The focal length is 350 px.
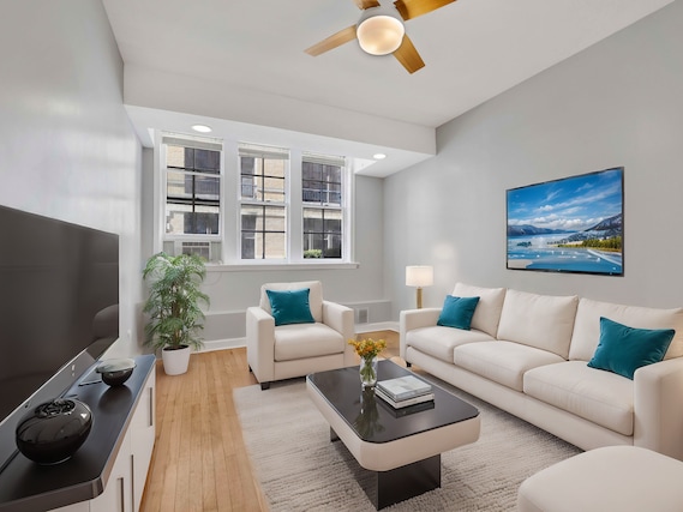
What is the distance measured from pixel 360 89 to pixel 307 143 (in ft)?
3.13

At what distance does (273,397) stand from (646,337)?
9.03 ft

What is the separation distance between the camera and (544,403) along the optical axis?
2.24 meters

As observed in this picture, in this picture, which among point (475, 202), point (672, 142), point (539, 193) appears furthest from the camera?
point (475, 202)

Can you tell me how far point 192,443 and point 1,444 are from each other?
1366 mm

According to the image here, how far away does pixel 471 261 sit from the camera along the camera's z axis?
4.08m

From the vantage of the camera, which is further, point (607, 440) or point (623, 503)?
point (607, 440)

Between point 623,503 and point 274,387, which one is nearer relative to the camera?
point 623,503

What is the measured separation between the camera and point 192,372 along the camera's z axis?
12.3 feet

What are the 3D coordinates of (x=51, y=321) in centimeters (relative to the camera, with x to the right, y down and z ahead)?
(-103, 24, 130)

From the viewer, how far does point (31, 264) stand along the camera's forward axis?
1.17 metres

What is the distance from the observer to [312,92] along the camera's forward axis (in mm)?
3714

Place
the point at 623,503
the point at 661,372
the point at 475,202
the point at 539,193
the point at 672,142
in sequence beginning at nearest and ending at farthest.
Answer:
the point at 623,503 → the point at 661,372 → the point at 672,142 → the point at 539,193 → the point at 475,202

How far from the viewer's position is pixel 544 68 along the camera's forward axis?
316 cm

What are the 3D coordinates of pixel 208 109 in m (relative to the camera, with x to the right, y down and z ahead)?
(-1.29, -1.42, 3.47)

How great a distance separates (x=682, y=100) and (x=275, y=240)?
443 centimetres

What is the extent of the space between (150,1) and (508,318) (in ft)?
12.2

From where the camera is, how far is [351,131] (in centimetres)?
410

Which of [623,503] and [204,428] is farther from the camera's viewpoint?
[204,428]

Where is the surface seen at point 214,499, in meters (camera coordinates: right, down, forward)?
(-0.65, 1.25, 1.83)

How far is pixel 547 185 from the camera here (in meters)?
3.17

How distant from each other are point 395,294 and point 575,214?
303 centimetres

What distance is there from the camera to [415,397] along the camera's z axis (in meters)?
1.98
